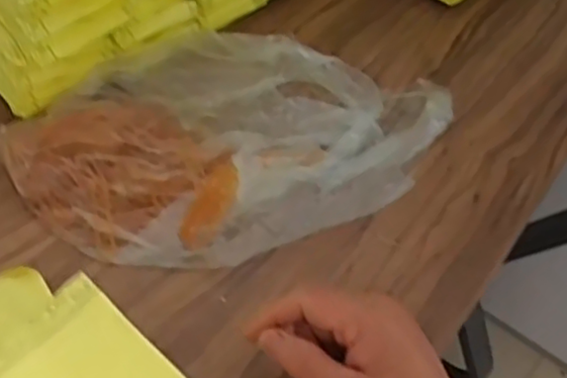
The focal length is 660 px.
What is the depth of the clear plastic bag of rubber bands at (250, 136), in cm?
52.3
